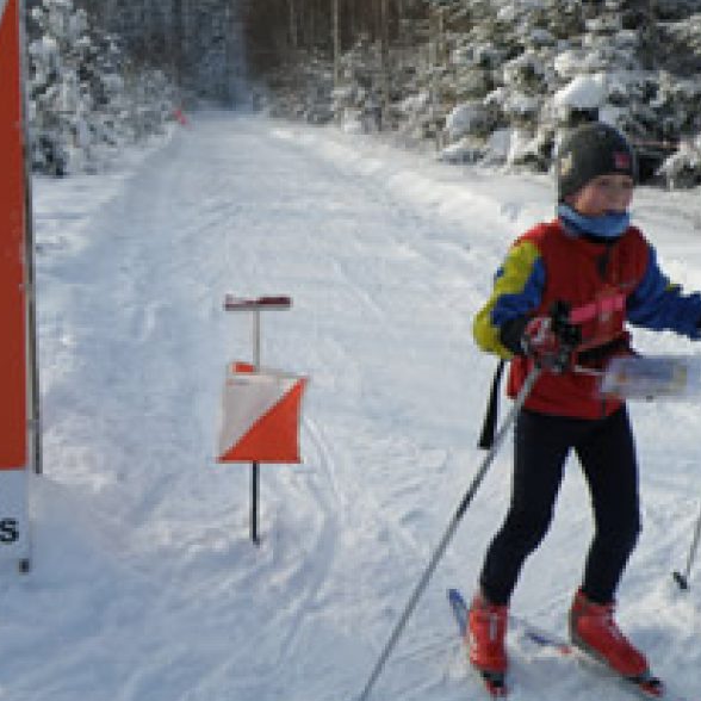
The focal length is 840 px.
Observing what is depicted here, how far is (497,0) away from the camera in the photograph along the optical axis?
1572 centimetres

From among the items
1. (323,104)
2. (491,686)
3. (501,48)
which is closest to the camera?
(491,686)

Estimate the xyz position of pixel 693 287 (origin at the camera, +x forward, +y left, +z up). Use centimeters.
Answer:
(801, -326, 60)

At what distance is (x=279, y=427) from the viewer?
3789mm

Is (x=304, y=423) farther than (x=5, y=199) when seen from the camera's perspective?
Yes

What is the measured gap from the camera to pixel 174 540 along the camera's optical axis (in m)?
3.93

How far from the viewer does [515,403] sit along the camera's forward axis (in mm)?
2679

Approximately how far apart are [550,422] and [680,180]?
41.3 feet

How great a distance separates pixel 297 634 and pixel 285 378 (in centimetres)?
110

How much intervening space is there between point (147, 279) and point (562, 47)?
9.36 metres

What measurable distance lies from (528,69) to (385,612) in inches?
537

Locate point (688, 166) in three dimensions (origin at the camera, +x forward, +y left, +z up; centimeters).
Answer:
(1342, -540, 294)

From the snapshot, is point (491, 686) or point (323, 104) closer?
point (491, 686)

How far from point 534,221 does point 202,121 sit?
4529cm

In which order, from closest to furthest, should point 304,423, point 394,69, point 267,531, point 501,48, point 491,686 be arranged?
point 491,686
point 267,531
point 304,423
point 501,48
point 394,69

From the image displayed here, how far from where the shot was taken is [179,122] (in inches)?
1671

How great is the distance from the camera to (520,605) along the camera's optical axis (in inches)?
141

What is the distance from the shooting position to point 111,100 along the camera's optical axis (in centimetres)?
2508

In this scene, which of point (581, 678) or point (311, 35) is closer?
point (581, 678)

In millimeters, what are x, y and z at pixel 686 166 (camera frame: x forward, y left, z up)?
(13479, -5385, 2956)

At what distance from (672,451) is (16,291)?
3.81m

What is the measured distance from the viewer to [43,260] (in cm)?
915

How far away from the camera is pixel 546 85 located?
15320mm
